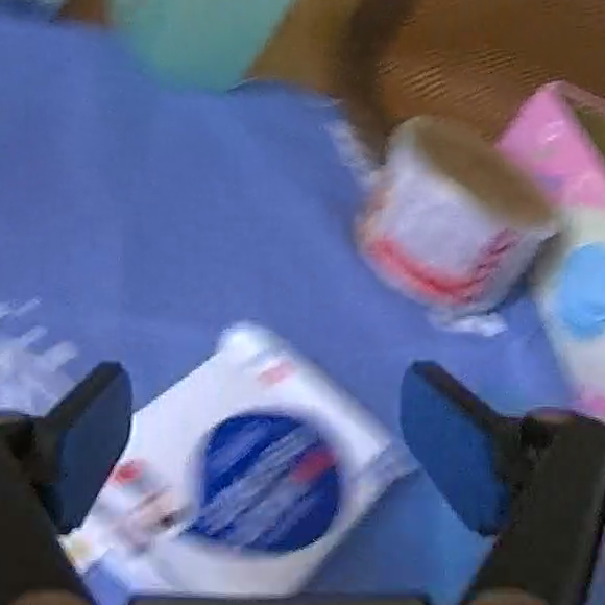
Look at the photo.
Q1. In image pixel coordinates, with x growing rightward, does the wrapped paper roll at [453, 218] have a smaller x value than the blue oval label at [260, 474]?
A1. no

Q2. Sorting the image centre and the wrapped paper roll at [453, 218] by x descending, which comes first, the object or the centre?
A2. the object

Q3. Suppose the wrist-camera picture is spun 180 degrees. Of the wrapped paper roll at [453, 218] or the blue oval label at [260, 474], which ends up closer to the image's bottom?
A3. the wrapped paper roll

Q4. If a second camera were placed far out along the first camera's view direction, facing back at it, which object would it see as closer, the wrapped paper roll at [453, 218] or the blue oval label at [260, 474]?
A4. the wrapped paper roll

